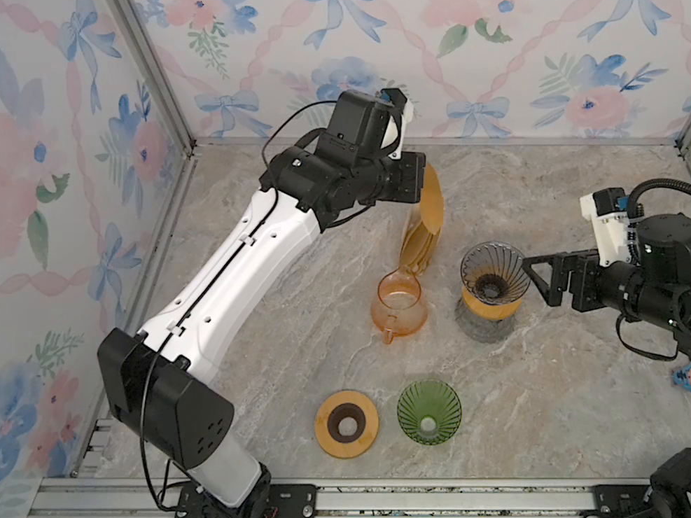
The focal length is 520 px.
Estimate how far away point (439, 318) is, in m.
0.958
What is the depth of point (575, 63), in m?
1.132
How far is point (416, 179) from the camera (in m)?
0.669
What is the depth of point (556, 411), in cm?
85.4
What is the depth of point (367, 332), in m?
0.942
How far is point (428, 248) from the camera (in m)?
0.988
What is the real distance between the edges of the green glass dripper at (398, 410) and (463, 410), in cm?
9.8
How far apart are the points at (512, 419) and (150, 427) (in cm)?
57.8
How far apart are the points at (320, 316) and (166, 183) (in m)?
0.530
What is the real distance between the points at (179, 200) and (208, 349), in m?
0.812
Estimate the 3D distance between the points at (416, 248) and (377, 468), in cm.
38.2
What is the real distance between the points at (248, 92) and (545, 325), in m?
0.803
